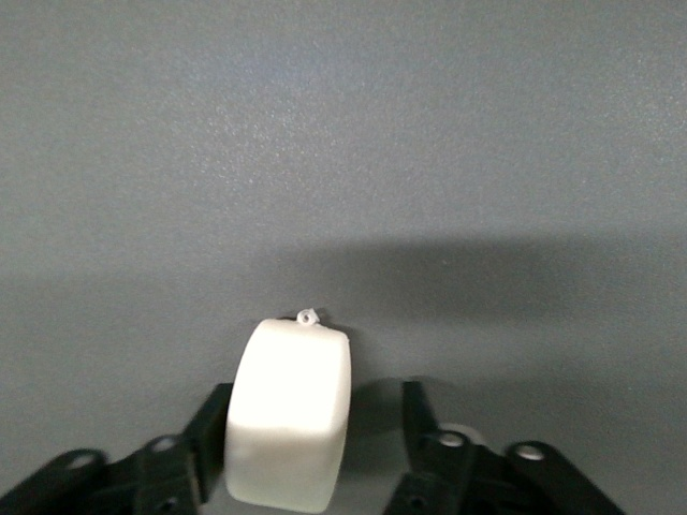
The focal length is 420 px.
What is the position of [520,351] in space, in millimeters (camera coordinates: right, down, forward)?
(64, 33, 152)

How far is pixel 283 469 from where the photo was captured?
0.123 meters

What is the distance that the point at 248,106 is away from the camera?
0.148m

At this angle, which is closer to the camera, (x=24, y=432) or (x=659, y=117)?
(x=659, y=117)

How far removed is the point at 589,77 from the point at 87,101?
178mm

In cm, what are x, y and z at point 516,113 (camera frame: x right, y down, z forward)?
(5.8, -5.1, 14.2)

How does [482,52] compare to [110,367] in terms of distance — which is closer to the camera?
[482,52]

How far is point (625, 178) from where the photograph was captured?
142mm

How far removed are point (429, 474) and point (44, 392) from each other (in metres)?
0.161

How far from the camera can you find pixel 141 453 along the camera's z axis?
112 millimetres

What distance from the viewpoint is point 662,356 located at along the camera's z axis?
0.149m

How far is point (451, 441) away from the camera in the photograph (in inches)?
4.43

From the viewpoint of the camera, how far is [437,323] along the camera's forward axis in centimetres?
15.3

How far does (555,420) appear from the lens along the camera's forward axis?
15.5 centimetres

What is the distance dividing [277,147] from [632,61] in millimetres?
123

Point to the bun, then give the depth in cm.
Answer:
(287, 423), 12.2 cm

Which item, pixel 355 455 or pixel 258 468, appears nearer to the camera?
pixel 258 468

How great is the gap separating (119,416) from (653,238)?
213 mm
